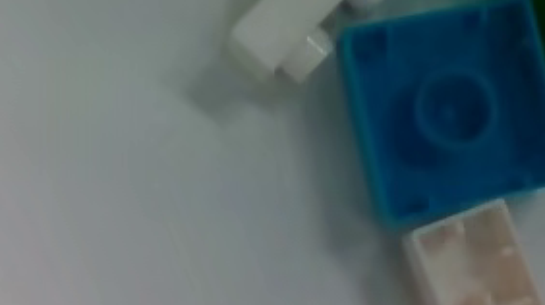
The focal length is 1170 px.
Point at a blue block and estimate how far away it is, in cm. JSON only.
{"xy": [453, 110], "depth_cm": 19.0}
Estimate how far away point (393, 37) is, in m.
0.19
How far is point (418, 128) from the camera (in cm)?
18.8
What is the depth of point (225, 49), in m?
0.20
